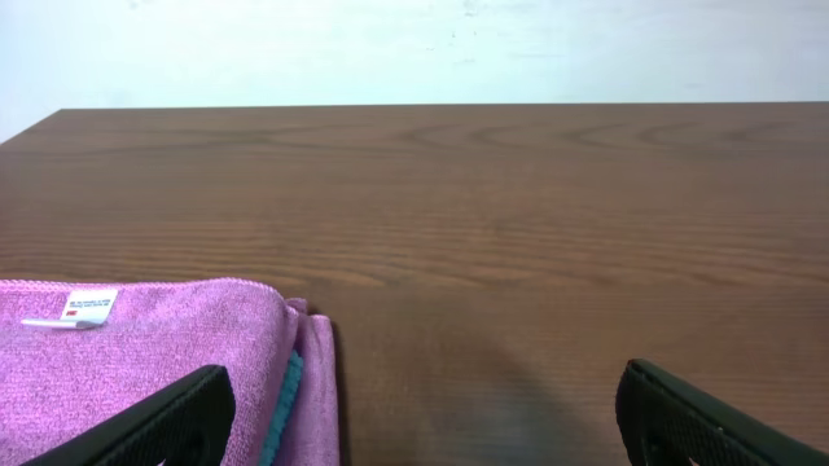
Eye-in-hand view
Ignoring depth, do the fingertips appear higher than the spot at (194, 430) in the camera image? Yes.
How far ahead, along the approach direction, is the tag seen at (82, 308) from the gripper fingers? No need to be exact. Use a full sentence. Along the gripper's pointing direction, the tag seen at (82, 308) lies ahead of the fingertips by 9 cm.
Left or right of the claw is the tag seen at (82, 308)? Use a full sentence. Relative to the end effector, the tag seen at (82, 308) falls on the left.
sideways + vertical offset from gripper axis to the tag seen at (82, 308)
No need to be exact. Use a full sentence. The sideways and vertical offset from the gripper's axis to the tag seen at (82, 308) is 16 cm to the left and 5 cm down.
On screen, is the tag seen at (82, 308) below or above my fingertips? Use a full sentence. The tag seen at (82, 308) appears above the fingertips in the picture.
